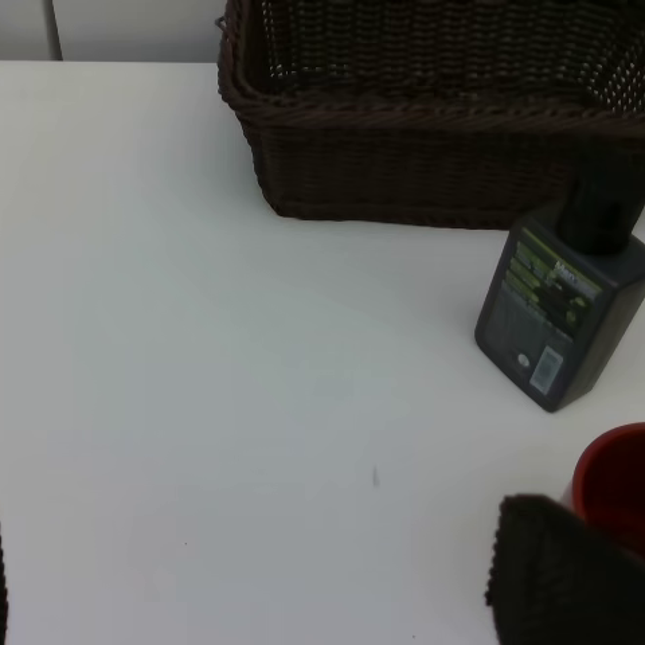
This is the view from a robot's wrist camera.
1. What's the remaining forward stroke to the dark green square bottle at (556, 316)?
roughly 28.1 cm
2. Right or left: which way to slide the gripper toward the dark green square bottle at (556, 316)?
right
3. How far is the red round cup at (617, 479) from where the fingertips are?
roughly 30.3 cm
